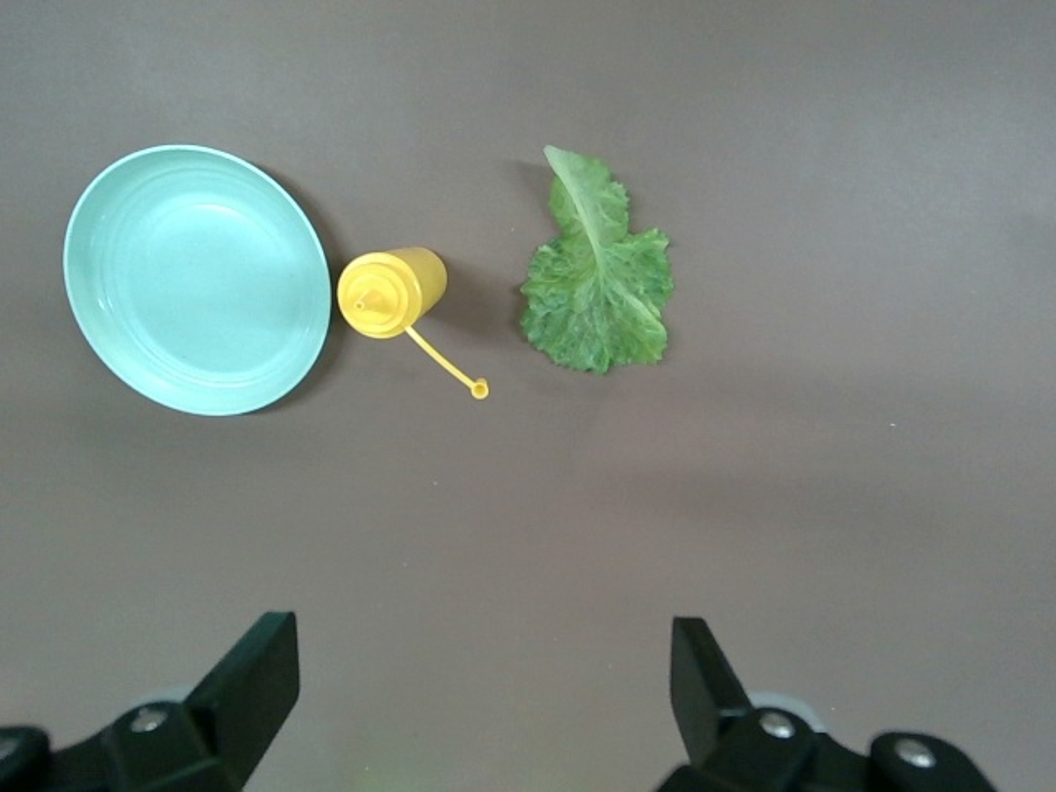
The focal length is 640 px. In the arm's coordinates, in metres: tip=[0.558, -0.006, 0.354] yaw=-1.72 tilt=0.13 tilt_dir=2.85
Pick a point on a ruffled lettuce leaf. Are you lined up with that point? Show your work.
Ruffled lettuce leaf: pixel (596, 281)
Where the gripper would land: (521, 364)
Gap right in the picture ≈ 0.057 m
Gap up in the picture ≈ 0.066 m
Picture right, in the arm's axes = (cos(yaw), sin(yaw)) = (cos(-1.72), sin(-1.72)) = (-0.149, -0.989)
Picture up, in the arm's axes = (-sin(yaw), cos(yaw)) = (0.989, -0.149)
Move = gap right × picture right + gap up × picture up = 0.057 × (-0.149, -0.989) + 0.066 × (0.989, -0.149) = (0.057, -0.066) m
Target = tip + move = (0.558, -0.006) + (0.057, -0.066) = (0.615, -0.072) m
Distance to move = √(0.057² + (-0.066)²) = 0.087 m
Lined up (within 0.02 m)? 0.087 ≥ 0.02, so no
